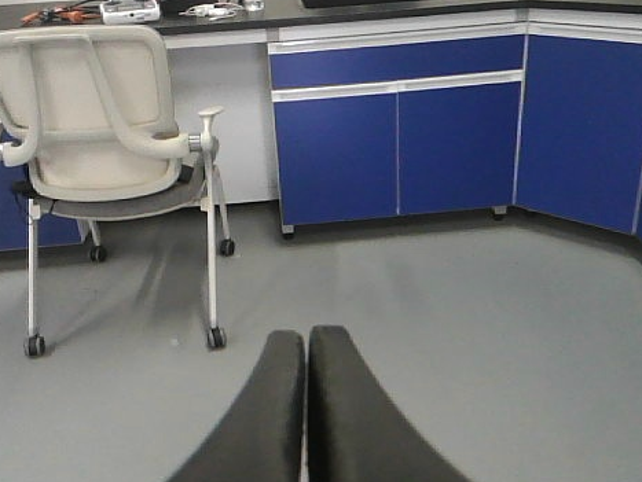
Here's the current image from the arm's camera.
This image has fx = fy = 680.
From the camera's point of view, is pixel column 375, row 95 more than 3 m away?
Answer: No.
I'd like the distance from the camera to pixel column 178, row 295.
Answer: ~2.02 m.
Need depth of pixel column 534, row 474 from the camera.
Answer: ~1.38 m.
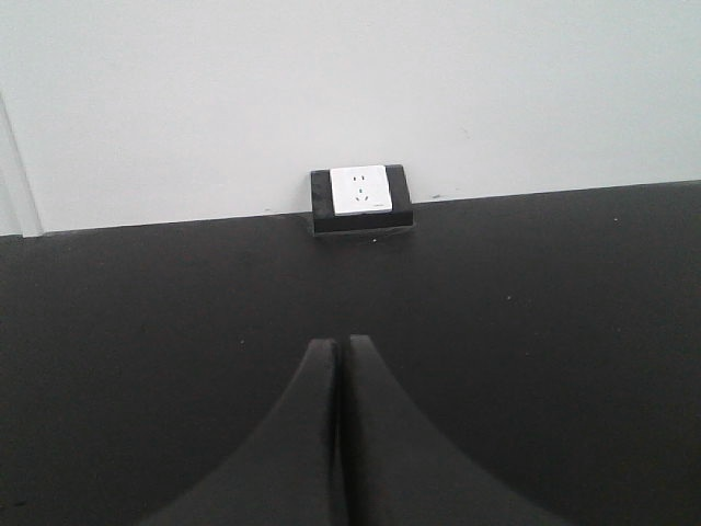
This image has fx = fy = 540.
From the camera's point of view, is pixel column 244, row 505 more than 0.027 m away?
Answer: Yes.
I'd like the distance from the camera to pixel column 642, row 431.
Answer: ~0.42 m.
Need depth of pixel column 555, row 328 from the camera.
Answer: ~0.55 m.
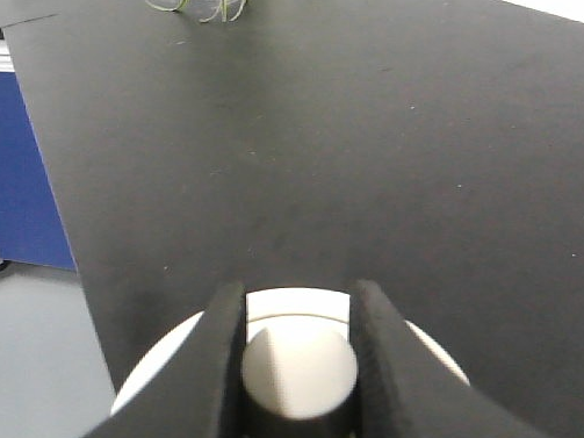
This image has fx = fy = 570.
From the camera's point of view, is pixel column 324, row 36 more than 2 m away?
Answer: No.
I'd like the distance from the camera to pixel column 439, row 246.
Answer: ~0.46 m.
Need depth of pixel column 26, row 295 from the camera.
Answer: ~1.62 m.
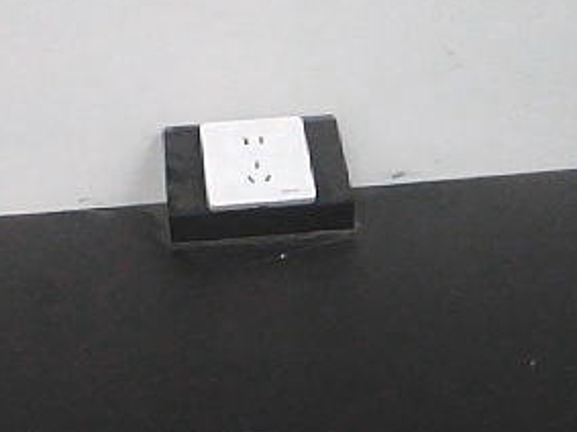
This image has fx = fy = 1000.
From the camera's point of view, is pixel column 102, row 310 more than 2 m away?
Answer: No.
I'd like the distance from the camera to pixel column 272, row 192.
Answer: ~0.79 m.
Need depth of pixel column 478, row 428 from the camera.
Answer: ~0.55 m.
